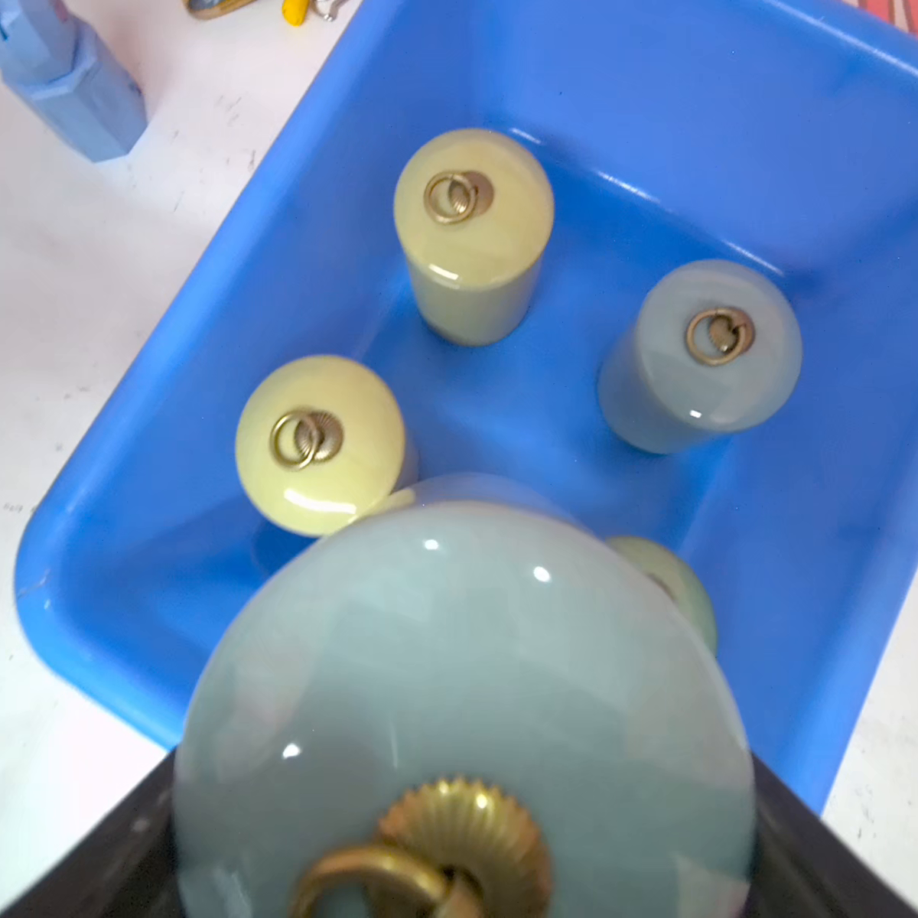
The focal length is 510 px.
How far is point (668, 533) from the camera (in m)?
0.323
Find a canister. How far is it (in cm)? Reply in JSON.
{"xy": [472, 199], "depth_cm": 25.2}
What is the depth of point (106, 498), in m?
0.216
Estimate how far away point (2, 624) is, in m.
0.312
